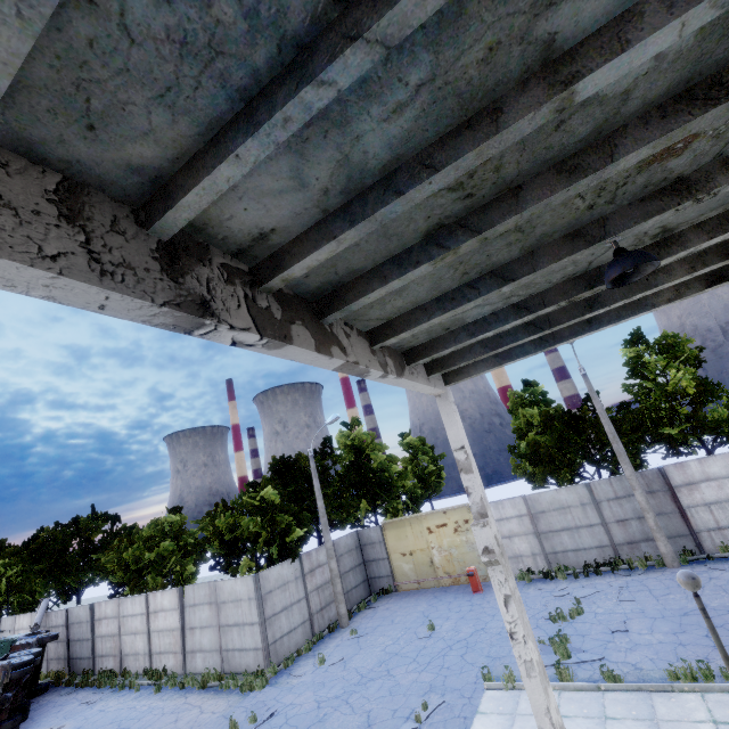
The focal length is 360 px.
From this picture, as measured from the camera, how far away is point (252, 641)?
1570 centimetres

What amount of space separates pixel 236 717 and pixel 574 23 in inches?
720

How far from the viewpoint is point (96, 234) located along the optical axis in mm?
2424

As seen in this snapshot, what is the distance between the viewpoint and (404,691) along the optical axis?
11.2m

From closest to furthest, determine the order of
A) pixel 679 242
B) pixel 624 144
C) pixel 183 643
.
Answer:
pixel 624 144
pixel 679 242
pixel 183 643

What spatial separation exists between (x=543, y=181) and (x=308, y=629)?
67.6ft

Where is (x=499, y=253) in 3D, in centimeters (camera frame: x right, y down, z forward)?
(166, -137, 450)

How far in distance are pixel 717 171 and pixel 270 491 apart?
21.0 meters

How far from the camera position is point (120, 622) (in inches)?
805

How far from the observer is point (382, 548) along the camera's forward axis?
73.5 feet

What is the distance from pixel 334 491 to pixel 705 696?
16.9 m

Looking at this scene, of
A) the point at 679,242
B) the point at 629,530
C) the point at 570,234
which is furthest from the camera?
the point at 629,530

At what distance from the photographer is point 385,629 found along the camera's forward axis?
16484mm

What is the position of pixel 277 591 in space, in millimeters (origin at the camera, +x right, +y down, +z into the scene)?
(-4023, 10491, 16828)

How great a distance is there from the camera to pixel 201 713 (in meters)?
13.3

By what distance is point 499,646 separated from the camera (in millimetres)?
12430

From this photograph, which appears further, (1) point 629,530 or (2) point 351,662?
(1) point 629,530

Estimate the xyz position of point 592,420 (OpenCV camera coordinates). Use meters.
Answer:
(12.09, 2.98, 19.30)

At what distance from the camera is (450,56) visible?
2.38m

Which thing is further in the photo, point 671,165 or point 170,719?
point 170,719

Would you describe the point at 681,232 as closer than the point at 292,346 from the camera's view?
No

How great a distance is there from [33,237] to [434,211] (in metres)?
3.11

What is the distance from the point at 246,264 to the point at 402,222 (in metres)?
1.65
